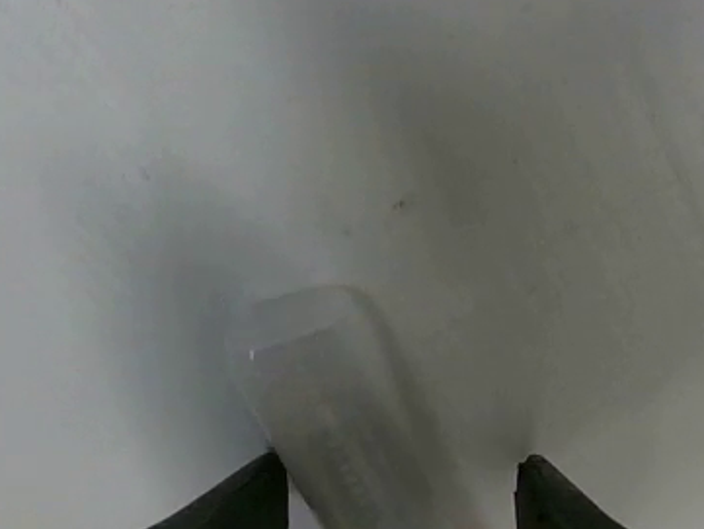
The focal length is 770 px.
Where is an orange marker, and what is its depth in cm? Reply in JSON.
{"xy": [314, 371], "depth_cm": 13.0}
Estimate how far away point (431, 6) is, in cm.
9.4
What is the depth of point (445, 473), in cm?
15.0
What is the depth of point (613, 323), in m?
0.13
